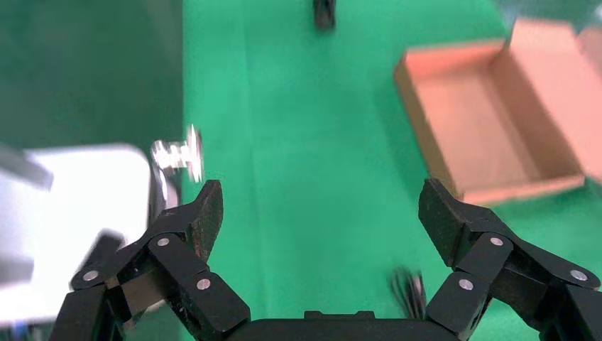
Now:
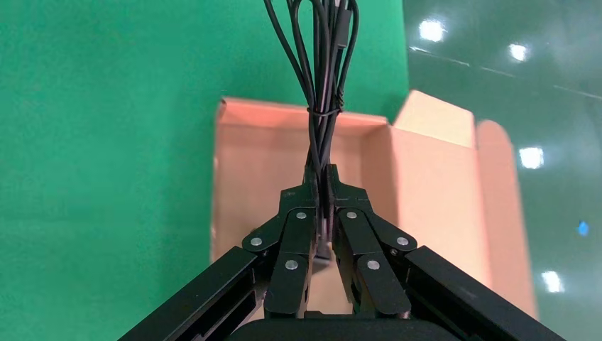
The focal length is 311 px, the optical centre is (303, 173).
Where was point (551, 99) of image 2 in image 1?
out of view
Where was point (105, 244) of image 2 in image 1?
[360, 149]
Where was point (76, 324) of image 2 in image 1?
[360, 190]
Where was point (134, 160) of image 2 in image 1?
[358, 106]
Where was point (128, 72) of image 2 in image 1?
[339, 64]
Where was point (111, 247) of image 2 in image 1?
[363, 151]
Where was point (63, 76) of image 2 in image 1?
[311, 74]
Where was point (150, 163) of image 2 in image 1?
[367, 106]
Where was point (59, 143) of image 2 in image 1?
[321, 104]
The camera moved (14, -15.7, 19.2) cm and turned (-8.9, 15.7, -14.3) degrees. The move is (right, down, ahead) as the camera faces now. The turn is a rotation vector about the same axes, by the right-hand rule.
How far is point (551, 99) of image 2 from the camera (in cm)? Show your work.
In image 1: out of view, so can't triangulate
Estimated depth ≈ 143.8 cm
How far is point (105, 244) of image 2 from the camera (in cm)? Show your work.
In image 1: (360, 149)
Lens distortion: small
Corrected for the turn = (360, 149) rotated by (8.9, -15.7, 14.3) degrees = (285, 105)
Parallax in x = 285 - 105 = 180 px
Pixels from centre = 285 - 303 = -18 px
Depth = (focal length * move right - pixels from centre * move ahead) / parallax = (311 * 14 - (-18) * 19.2) / 180 = (4354 - (-345.6)) / 180 = 4699.6 / 180 = 26.1 cm
